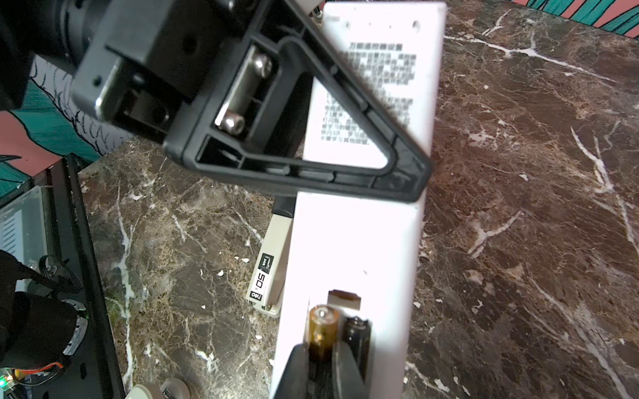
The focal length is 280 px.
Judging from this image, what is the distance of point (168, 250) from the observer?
34.6 cm

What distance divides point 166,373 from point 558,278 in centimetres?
37.9

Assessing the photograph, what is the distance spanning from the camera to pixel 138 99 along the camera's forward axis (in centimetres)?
8.9

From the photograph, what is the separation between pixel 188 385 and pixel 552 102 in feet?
1.634

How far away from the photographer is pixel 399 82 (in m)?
0.103

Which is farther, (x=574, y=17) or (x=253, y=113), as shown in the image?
(x=574, y=17)

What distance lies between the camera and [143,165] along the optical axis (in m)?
0.435

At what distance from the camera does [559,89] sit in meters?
0.344

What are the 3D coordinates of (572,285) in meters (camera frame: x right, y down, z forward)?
(0.220, 0.070, 0.242)

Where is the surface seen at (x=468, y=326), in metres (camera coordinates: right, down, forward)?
(0.130, 0.104, 0.243)

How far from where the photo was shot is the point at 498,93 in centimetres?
36.0

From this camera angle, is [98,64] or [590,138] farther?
[590,138]

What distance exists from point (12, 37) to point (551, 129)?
451mm

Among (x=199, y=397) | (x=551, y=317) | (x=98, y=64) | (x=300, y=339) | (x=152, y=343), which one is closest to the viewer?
(x=98, y=64)

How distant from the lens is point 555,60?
1.205 ft

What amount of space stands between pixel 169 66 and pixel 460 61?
0.430 m

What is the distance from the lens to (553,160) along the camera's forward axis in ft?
0.986
